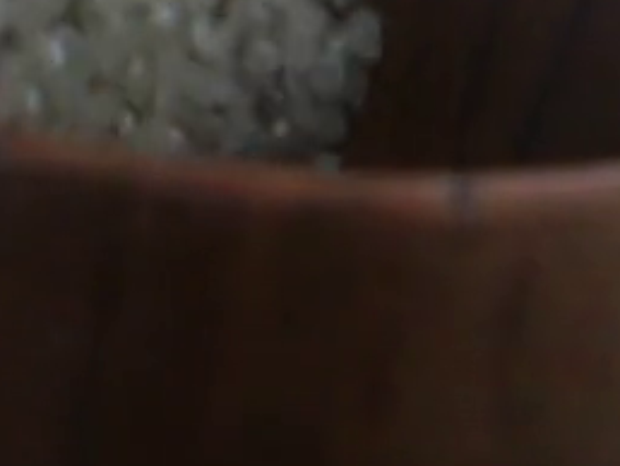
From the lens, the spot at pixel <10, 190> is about 5.2 centimeters away.
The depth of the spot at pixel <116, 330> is 5.4 centimeters.
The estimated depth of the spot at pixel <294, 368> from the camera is 5.5 centimeters.
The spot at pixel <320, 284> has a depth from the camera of 5.4 centimeters.
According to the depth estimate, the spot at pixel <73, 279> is 5.3 centimeters from the camera.
